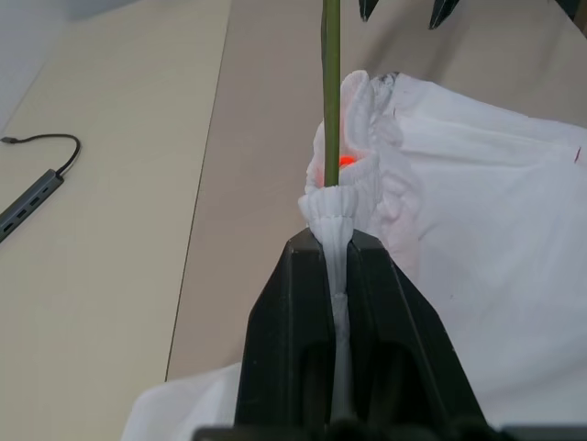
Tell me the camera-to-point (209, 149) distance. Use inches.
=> 15.4
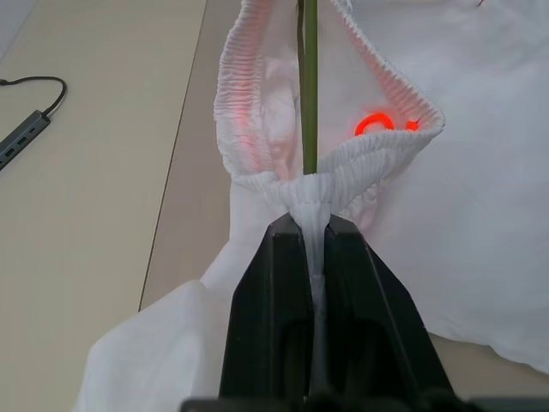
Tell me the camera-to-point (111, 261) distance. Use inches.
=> 11.7
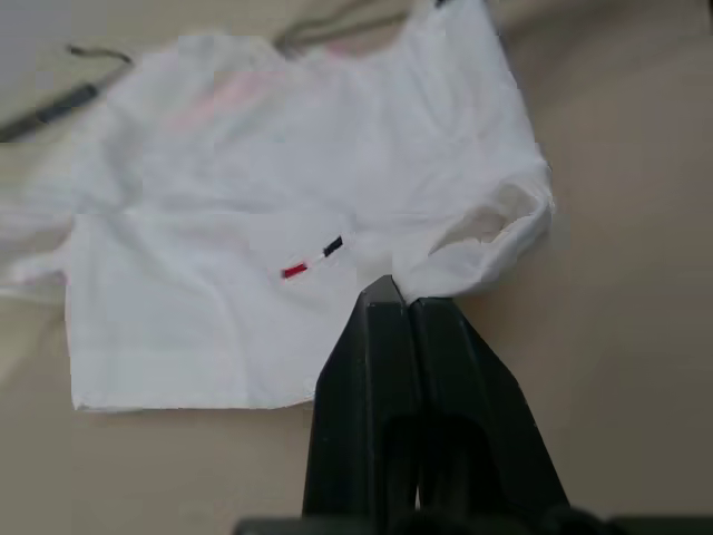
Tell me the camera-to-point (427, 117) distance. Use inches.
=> 9.5
